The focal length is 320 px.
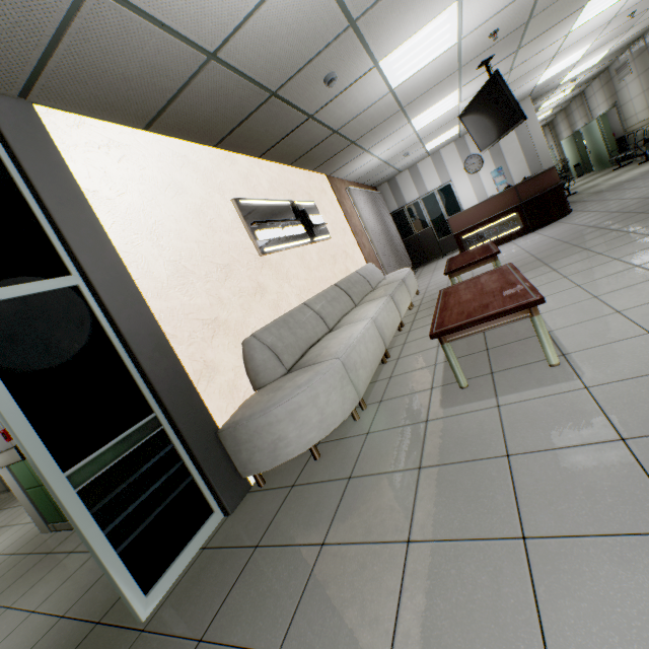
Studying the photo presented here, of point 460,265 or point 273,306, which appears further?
point 460,265

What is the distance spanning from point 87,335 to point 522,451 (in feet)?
8.99

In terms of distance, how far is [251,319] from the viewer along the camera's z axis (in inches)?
138

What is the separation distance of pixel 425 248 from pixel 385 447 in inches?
402

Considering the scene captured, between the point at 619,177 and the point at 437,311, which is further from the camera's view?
the point at 619,177

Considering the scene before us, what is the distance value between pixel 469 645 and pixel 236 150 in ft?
16.3

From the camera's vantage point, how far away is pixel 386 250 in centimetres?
923

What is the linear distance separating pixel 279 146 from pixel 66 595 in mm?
5421

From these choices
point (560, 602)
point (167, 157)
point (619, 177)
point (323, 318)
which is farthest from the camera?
point (619, 177)

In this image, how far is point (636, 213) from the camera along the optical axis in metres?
5.09

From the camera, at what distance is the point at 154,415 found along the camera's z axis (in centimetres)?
234

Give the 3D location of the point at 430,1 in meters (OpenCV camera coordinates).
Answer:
(1.07, -3.28, 3.29)

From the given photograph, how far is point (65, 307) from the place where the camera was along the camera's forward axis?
6.91 feet

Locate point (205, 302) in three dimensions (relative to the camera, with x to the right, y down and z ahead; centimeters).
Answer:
(-111, -20, 303)

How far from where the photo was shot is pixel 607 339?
2.33 metres

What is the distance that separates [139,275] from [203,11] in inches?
75.0

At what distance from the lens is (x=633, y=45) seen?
948 cm

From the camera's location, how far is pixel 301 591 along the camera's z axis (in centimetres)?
157

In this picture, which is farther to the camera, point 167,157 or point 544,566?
point 167,157

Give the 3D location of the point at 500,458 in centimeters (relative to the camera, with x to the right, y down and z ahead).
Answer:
(96, 73, 176)

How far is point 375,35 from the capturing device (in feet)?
11.2

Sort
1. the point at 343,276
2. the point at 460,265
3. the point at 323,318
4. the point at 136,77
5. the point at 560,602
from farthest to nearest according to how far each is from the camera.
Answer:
1. the point at 343,276
2. the point at 460,265
3. the point at 323,318
4. the point at 136,77
5. the point at 560,602

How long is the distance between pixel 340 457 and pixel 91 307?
2086mm
